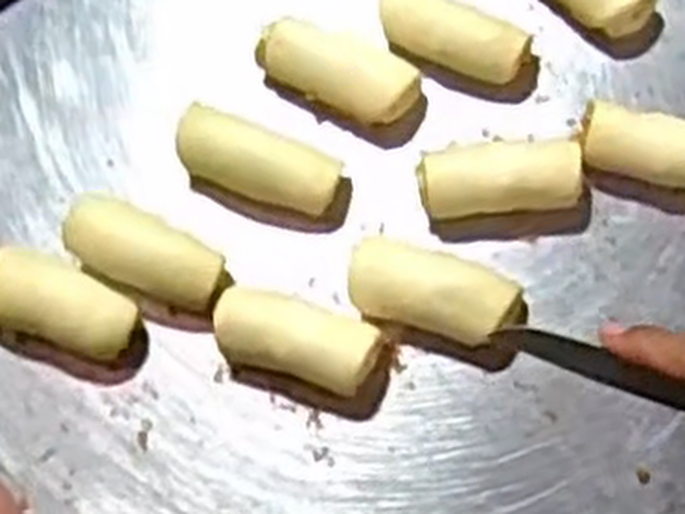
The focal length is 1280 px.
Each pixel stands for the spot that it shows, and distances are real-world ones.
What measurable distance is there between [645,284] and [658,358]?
141 mm

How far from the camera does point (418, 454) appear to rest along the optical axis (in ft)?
2.036

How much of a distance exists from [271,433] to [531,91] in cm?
21.6

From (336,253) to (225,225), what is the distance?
60mm

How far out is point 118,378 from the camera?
2.169 ft

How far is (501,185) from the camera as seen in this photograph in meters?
0.612

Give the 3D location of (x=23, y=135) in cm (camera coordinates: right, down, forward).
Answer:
(-16.4, -6.4, 70.3)

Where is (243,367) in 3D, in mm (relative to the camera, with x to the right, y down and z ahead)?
(-47, 54, 648)

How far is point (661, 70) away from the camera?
654mm

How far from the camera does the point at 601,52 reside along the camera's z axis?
662 millimetres

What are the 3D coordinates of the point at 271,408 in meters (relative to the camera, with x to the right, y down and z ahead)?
(-0.033, 0.074, 0.642)

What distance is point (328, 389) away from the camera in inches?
24.25

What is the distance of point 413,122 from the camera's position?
26.18 inches

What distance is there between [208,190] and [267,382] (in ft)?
0.345

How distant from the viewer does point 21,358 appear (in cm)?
67.1

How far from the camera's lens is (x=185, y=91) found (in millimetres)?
697

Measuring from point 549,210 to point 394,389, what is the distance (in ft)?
0.378

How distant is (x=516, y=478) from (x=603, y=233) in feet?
0.424
